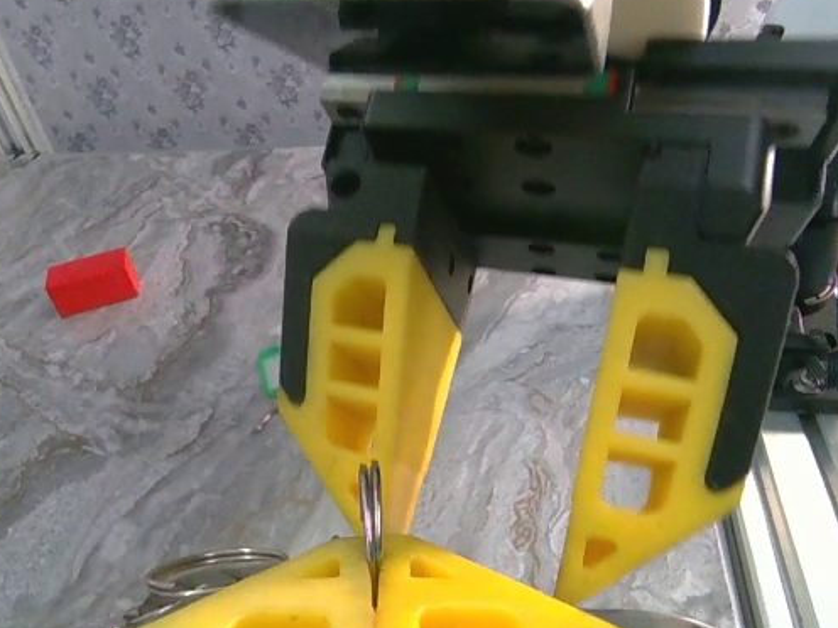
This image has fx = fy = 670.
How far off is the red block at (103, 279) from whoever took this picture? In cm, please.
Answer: Somewhere near 48.9 centimeters.
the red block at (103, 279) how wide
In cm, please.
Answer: Around 3.9 centimeters across.
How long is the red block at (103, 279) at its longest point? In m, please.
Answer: Looks like 0.065 meters.
